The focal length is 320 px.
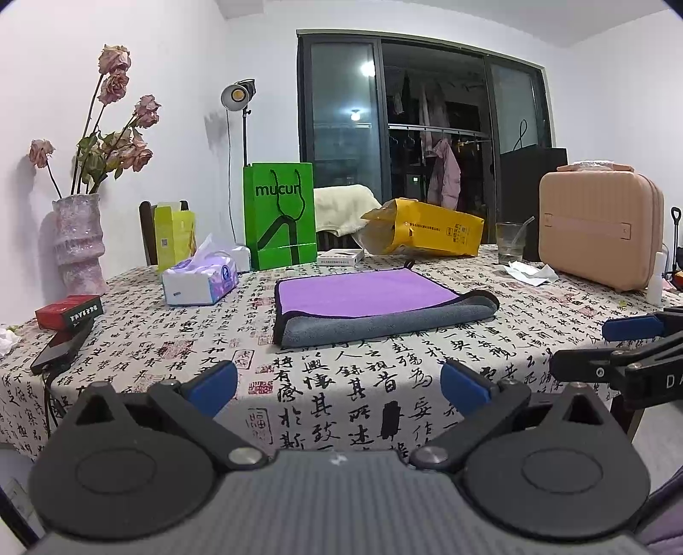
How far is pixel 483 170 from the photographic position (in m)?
3.590

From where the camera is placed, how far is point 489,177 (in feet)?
11.853

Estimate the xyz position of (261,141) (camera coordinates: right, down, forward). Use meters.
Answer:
(-0.550, -1.009, 2.044)

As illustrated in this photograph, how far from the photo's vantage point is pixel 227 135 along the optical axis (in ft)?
6.125

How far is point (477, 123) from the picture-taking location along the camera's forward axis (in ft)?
10.511

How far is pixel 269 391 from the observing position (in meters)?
0.264

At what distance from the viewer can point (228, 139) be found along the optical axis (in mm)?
1873

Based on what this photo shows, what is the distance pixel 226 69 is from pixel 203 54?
414 millimetres

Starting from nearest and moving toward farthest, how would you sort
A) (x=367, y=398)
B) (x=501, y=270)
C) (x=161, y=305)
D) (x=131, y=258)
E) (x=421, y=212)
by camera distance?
1. (x=367, y=398)
2. (x=161, y=305)
3. (x=501, y=270)
4. (x=421, y=212)
5. (x=131, y=258)

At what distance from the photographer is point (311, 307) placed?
47.2cm

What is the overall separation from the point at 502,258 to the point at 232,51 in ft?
7.790

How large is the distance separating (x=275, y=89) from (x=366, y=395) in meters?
2.332

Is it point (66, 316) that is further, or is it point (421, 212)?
point (421, 212)

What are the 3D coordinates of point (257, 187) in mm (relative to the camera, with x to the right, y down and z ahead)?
(-202, -239, 742)

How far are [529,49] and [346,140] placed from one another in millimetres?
2156

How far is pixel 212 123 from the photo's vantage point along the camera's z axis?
1797 mm

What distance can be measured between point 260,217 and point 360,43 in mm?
2229

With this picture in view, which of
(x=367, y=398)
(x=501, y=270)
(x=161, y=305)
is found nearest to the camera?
(x=367, y=398)

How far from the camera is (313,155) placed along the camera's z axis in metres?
2.263

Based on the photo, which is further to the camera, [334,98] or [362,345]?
[334,98]

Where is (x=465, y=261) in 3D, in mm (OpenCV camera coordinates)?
(334, -62, 803)

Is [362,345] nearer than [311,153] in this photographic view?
Yes

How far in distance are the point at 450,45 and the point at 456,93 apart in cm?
117.6
